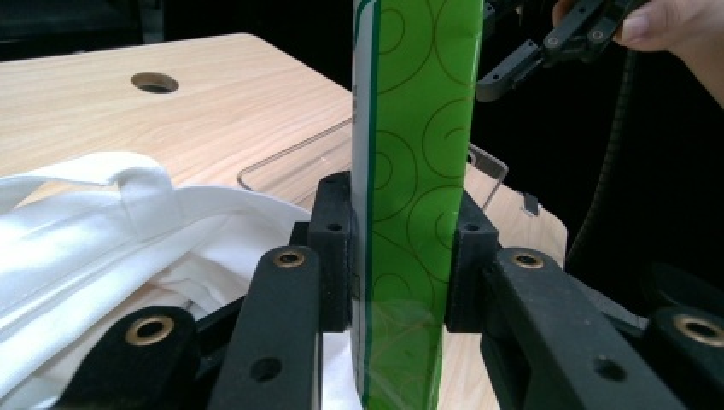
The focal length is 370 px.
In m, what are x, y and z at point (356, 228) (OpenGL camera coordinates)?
(-0.001, -0.006, -0.089)

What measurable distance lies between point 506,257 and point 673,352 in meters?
0.030

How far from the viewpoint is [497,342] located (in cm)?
7.8

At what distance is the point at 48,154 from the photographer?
0.307m

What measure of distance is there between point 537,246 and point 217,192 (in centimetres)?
39.3

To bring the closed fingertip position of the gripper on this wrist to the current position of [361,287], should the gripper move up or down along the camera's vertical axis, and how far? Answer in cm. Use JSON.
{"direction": "down", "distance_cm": 1.8}

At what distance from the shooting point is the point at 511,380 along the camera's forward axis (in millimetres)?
70

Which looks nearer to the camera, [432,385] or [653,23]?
[432,385]

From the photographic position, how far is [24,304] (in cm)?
16.4

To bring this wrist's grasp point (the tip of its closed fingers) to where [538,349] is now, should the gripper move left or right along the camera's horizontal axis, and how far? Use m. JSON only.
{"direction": "right", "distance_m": 0.018}

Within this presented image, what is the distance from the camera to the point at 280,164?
402 mm

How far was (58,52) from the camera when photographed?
2.792ft

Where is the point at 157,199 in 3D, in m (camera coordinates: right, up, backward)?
(-0.103, 0.003, -0.187)

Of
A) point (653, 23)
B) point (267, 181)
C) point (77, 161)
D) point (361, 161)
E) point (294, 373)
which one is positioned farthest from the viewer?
point (267, 181)

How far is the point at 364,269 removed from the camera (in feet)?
0.282

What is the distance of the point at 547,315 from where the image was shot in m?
0.061

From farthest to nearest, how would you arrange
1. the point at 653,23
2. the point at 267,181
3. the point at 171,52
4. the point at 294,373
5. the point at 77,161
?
the point at 171,52 > the point at 267,181 > the point at 653,23 > the point at 77,161 > the point at 294,373

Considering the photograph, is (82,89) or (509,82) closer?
(509,82)

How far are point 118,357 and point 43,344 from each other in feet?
0.531

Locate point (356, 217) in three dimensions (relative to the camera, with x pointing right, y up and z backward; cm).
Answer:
(-0.1, -0.3, -8.9)

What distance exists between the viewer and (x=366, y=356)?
92 mm

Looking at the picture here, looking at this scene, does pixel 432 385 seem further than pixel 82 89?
No

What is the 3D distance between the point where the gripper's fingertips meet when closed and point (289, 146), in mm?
344

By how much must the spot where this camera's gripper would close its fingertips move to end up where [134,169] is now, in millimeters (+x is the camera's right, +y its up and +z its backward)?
(-116, 18, -60)

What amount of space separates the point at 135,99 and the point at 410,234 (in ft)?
1.392

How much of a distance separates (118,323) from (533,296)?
7.1 cm

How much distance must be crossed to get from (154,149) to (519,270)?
1.212ft
